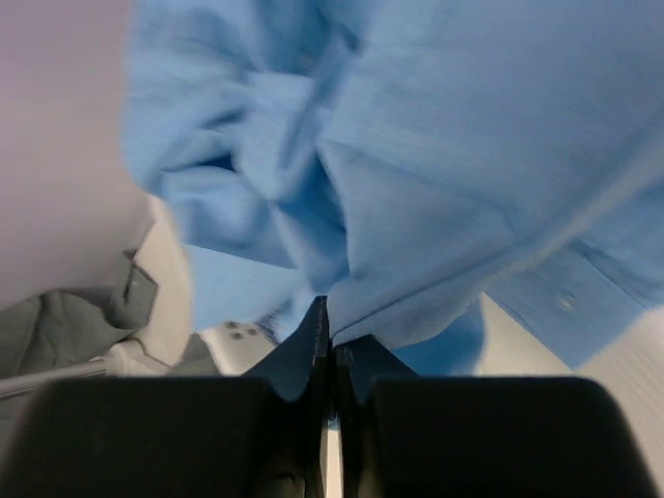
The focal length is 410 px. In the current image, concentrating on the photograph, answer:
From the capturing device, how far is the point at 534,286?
0.852ft

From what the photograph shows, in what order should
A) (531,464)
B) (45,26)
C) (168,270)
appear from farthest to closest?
(168,270)
(45,26)
(531,464)

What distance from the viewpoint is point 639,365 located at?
24.1 centimetres

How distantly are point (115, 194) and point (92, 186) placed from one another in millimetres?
31

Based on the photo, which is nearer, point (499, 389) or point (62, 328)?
point (499, 389)

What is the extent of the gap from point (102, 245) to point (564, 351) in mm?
577

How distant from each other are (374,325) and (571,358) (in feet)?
0.693

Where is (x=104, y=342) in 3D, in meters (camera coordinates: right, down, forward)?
(-0.334, 0.129, 0.580)

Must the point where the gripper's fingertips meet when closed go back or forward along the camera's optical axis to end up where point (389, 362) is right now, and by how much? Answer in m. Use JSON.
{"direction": "back", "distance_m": 0.062}

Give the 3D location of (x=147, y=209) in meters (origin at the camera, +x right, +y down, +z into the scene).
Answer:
(-0.264, -0.062, 0.567)

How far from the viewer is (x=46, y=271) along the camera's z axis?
1.810ft

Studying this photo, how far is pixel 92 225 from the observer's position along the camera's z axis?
535 mm

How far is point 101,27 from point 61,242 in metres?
0.290

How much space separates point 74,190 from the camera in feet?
1.574

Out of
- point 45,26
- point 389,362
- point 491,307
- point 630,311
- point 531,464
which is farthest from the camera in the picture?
point 45,26

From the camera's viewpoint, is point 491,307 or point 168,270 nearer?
point 491,307

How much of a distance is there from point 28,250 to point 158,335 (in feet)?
0.634

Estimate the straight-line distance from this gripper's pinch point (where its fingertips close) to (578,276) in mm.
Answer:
173

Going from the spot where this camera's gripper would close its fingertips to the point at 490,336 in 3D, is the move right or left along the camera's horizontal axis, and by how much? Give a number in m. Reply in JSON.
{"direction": "right", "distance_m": 0.114}

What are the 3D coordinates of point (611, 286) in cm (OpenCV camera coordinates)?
(16.0, 1.9, 23.3)

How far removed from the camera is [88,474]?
0.029 metres

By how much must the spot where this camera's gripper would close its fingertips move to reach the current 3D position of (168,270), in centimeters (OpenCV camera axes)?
(-22.9, 0.4, 40.9)

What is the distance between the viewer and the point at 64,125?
416 millimetres

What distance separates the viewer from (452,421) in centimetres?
3.2

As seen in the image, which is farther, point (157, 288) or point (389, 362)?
point (157, 288)

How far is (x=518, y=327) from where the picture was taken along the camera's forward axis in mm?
283

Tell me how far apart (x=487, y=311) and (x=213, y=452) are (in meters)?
0.293
